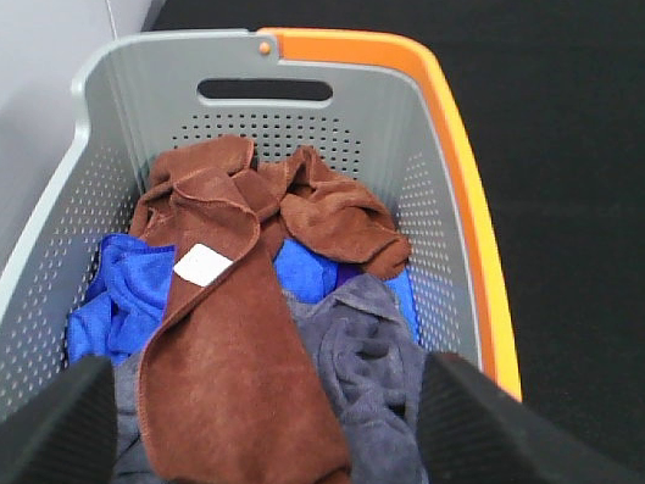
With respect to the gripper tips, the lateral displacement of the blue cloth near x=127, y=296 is 95 millimeters left.
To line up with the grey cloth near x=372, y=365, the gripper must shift right.
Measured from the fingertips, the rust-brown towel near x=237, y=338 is 253 millimeters away.
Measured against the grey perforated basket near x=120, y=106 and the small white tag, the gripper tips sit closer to the small white tag.
